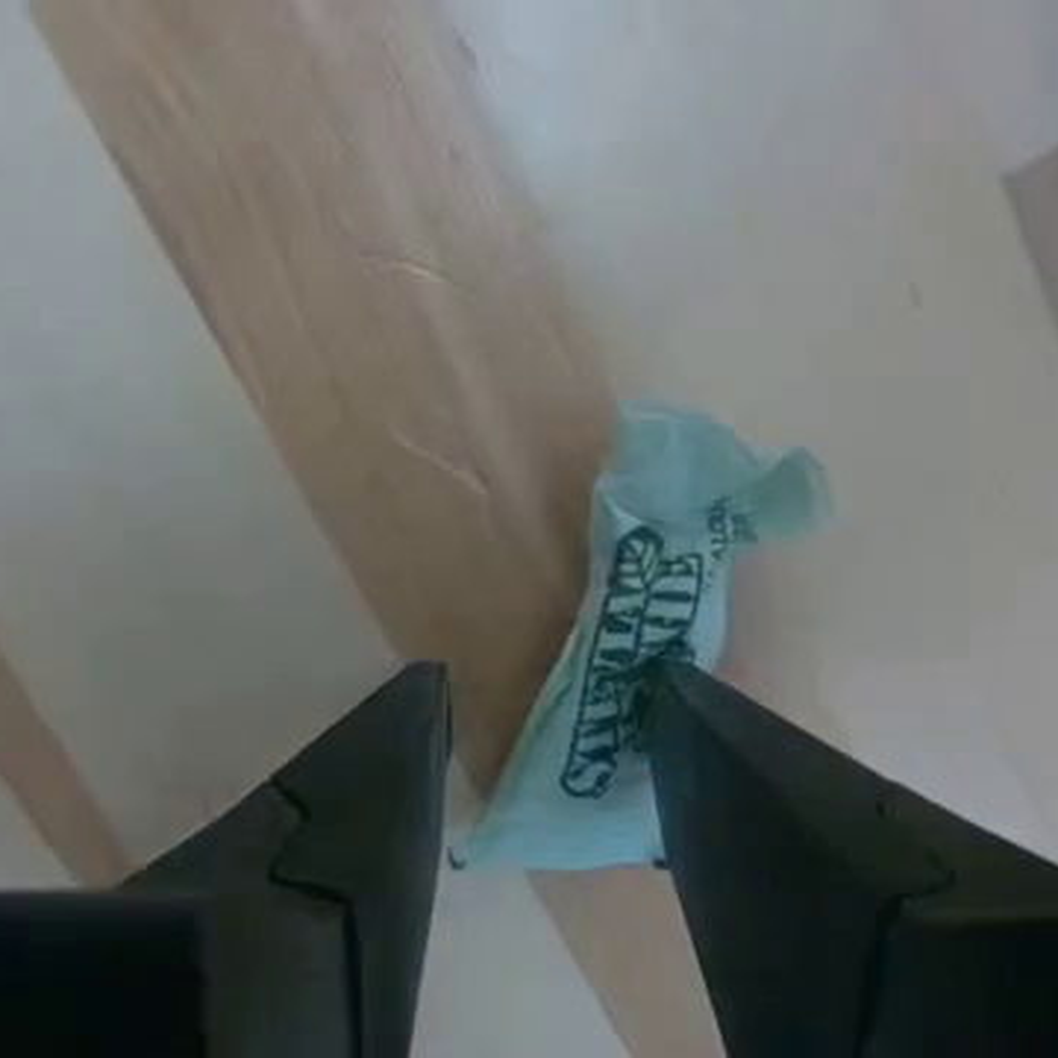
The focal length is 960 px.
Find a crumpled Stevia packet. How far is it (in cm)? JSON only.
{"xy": [645, 636], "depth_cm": 10.5}
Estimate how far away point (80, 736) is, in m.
0.101
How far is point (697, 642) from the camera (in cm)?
10.8
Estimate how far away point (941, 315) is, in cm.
11.1
